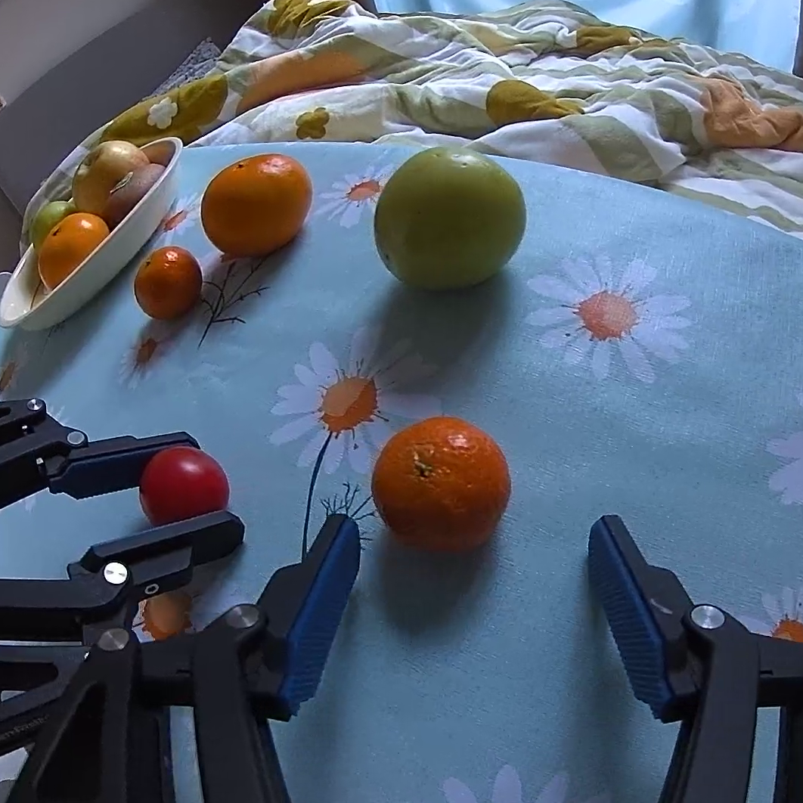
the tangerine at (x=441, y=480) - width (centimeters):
3.5
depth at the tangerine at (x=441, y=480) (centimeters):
10.8
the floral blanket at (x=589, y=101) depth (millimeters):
602
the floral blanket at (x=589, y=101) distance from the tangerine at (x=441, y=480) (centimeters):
73.2
